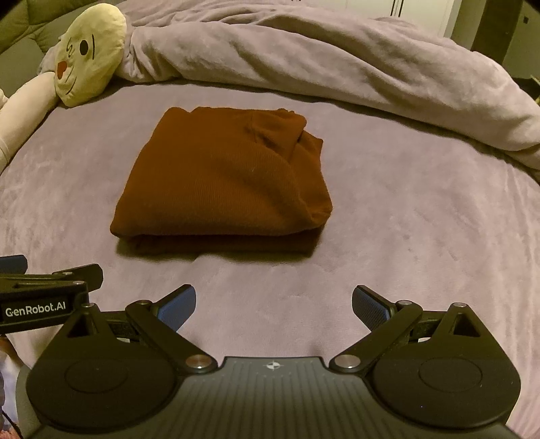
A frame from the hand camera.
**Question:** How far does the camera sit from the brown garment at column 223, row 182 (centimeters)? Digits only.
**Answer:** 24.0

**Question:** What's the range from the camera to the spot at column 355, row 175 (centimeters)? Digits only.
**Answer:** 32.0

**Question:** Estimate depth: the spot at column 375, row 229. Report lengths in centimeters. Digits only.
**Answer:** 27.3

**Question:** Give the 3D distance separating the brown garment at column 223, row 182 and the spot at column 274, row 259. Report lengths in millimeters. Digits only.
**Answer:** 91

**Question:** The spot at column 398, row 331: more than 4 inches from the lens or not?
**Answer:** No.

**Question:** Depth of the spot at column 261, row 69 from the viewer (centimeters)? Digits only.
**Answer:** 40.9

